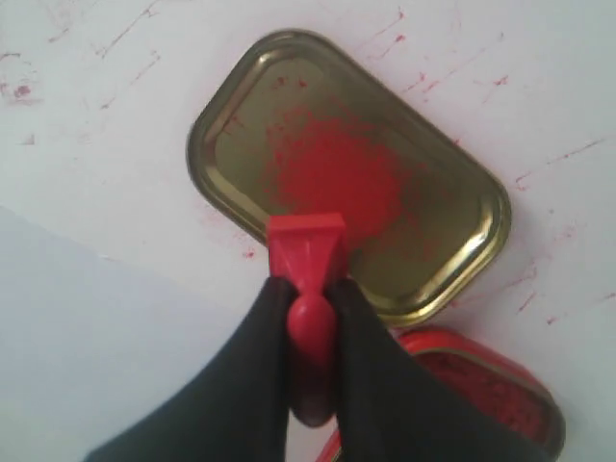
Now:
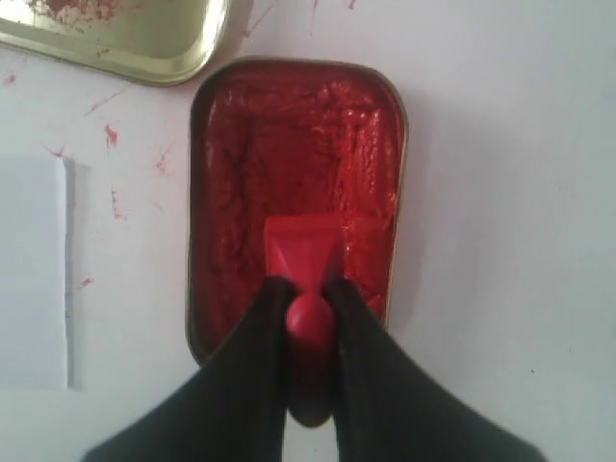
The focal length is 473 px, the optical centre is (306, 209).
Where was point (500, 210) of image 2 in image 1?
out of view
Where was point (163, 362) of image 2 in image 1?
out of view
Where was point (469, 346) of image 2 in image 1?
out of view
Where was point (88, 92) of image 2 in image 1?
hidden
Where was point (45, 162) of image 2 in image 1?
hidden
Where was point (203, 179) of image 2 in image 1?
hidden
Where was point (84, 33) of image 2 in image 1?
hidden
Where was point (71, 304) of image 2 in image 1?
hidden
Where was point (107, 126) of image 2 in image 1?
hidden
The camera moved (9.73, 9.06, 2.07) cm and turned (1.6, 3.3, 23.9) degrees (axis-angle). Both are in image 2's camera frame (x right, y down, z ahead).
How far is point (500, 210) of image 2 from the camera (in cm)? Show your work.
Match in image 1: out of view, so can't triangulate
Estimated depth ≈ 21.1 cm
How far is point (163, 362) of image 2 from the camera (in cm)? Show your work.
Match in image 1: out of view, so can't triangulate
Estimated depth ≈ 21.8 cm
